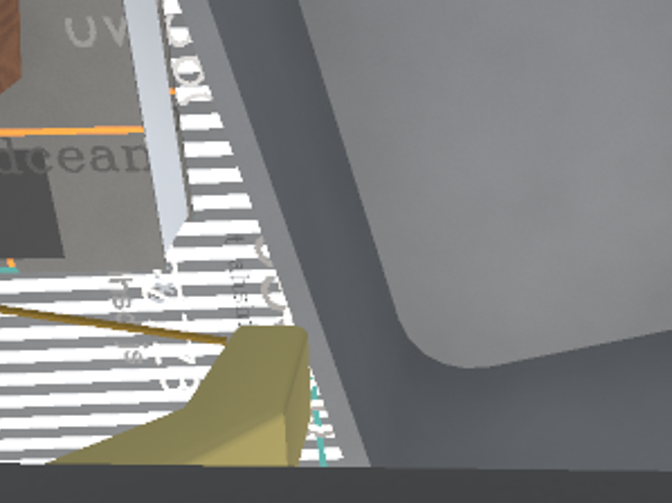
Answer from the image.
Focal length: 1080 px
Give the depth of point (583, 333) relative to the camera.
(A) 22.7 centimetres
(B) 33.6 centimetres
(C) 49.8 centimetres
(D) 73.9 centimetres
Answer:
(B) 33.6 centimetres
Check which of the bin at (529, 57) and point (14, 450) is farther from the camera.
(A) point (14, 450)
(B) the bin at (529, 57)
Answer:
(A) point (14, 450)
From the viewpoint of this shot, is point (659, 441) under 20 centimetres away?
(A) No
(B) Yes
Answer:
(A) No
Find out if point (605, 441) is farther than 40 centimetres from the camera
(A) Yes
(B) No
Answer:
(B) No
